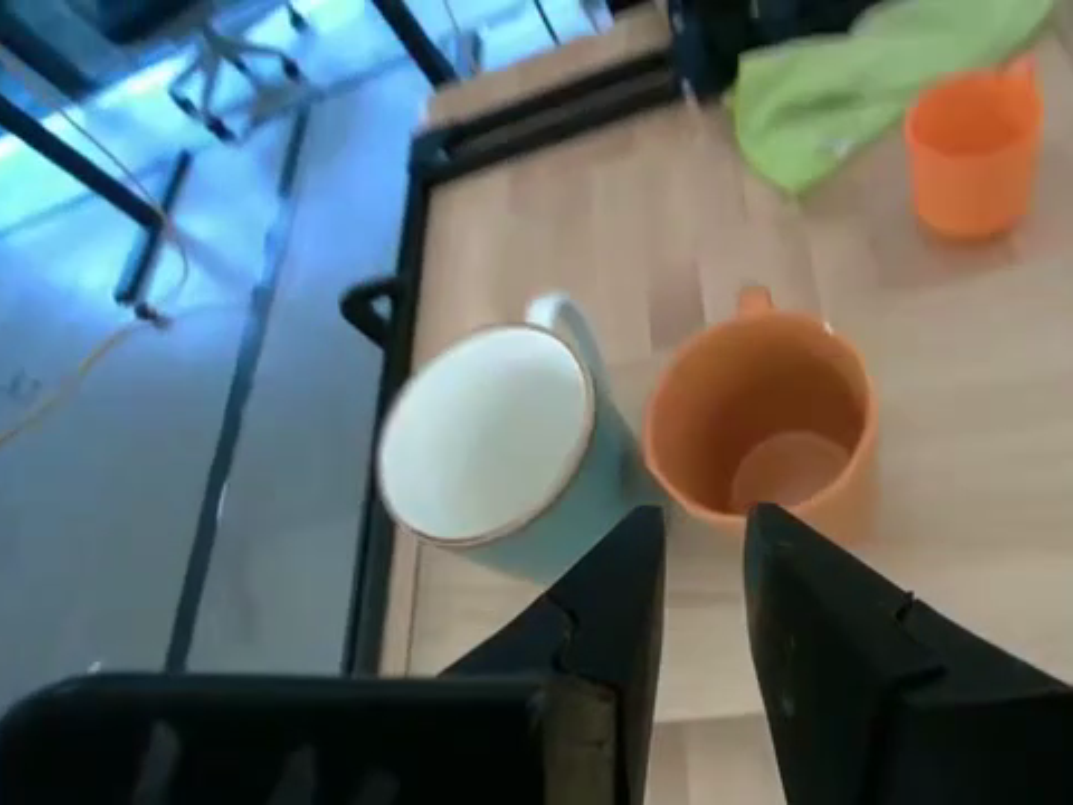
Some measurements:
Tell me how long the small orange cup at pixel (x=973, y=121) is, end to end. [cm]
11.3
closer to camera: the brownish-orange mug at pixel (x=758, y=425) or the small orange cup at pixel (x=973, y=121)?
brownish-orange mug
